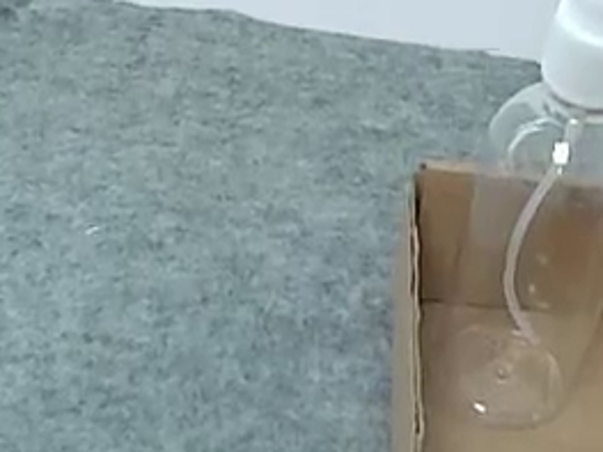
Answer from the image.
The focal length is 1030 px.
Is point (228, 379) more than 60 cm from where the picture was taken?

No.

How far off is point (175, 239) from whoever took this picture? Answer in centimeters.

I'd say 35.8 cm.

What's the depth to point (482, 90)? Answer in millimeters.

I'd say 440 mm.

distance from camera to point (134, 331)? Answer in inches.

It's roughly 12.8 in from the lens.

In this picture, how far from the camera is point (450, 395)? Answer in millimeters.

Point (450, 395) sits about 309 mm away.

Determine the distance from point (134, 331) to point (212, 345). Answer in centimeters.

Looks like 2.5 cm.

